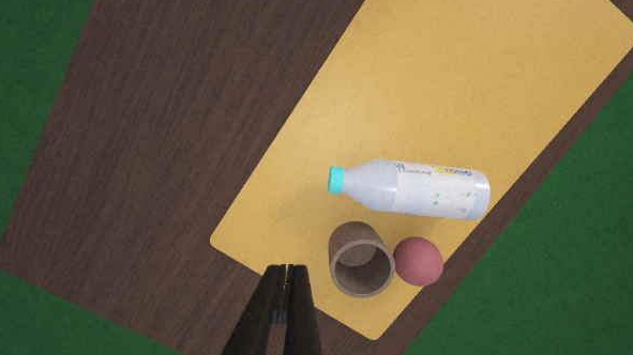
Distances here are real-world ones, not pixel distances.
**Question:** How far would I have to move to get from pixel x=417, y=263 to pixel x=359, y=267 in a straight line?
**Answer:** 0.077 meters

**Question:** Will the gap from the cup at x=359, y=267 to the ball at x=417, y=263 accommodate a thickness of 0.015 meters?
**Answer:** No

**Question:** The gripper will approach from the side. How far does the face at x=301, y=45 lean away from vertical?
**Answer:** 90°

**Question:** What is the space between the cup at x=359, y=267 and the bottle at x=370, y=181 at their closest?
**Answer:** 0.026 meters

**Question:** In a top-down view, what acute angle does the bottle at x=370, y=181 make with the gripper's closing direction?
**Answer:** 7°

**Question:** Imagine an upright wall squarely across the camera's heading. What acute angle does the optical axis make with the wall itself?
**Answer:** 13°

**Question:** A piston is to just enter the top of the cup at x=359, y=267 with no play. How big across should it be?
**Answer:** 0.061 meters

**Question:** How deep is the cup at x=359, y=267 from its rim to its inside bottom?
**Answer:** 0.054 meters

